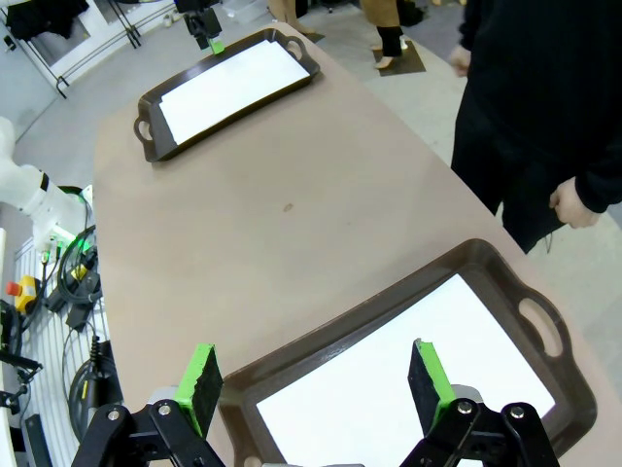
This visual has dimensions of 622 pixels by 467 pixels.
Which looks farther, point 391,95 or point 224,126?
point 391,95

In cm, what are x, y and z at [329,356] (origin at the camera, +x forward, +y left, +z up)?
(36.6, -2.7, -11.9)

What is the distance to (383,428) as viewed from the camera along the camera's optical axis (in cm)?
31.7

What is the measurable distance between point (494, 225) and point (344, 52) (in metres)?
1.67

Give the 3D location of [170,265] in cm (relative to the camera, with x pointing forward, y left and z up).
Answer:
(48.2, 19.1, -2.9)

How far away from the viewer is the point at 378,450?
1.013ft

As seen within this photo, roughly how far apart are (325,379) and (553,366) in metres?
0.25

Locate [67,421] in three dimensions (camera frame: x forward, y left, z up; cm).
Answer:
(47.6, 42.4, -31.6)

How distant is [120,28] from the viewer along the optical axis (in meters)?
2.61

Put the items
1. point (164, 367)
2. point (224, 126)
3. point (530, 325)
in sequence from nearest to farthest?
point (530, 325) < point (164, 367) < point (224, 126)

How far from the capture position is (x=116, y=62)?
253.3 cm

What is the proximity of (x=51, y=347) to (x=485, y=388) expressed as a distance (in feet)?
2.42

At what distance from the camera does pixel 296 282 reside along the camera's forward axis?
1.368 ft

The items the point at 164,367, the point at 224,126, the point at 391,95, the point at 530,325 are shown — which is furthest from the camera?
the point at 391,95

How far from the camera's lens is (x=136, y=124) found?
0.58m

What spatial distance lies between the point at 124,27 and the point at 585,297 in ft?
12.46

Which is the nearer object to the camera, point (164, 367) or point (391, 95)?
point (164, 367)

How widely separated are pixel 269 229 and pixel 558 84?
413 millimetres

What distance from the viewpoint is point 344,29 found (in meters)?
1.81

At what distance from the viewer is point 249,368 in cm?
37.0

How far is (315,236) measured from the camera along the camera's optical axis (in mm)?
436

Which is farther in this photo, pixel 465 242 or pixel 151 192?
pixel 151 192

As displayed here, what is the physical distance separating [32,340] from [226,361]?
55.4 centimetres
